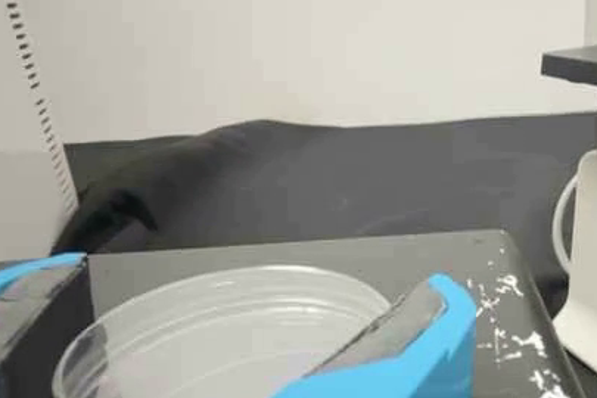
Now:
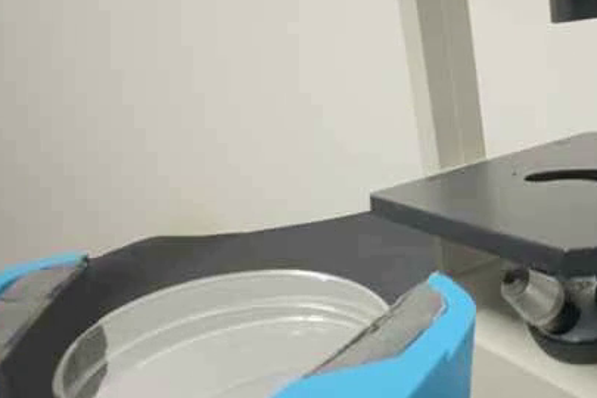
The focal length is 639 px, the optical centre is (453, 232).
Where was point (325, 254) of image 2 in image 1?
[426, 154]
